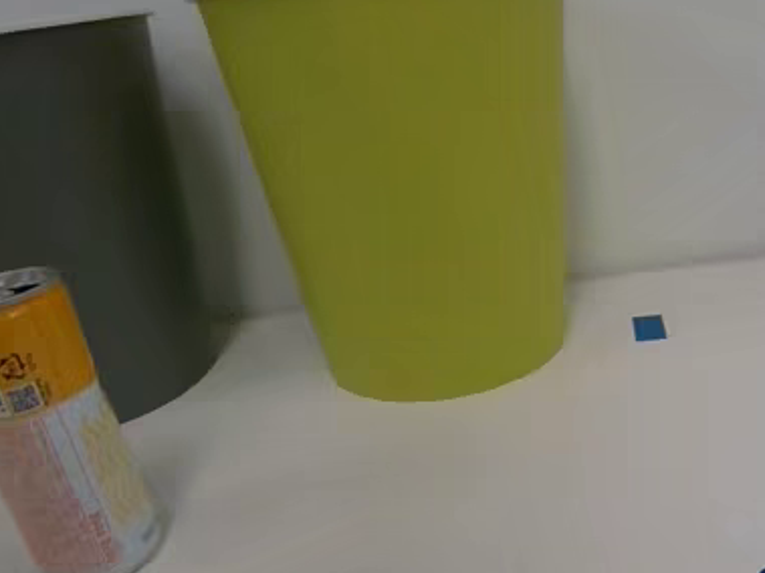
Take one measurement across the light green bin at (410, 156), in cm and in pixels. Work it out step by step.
Real size ≈ 16.5 cm
Edge pixels: (271, 205), (562, 147)
Apparent size = √((562 − 271)² + (205 − 147)²) = 297 px
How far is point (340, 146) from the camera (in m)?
0.387
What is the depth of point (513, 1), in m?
0.373
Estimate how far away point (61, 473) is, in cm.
31.8
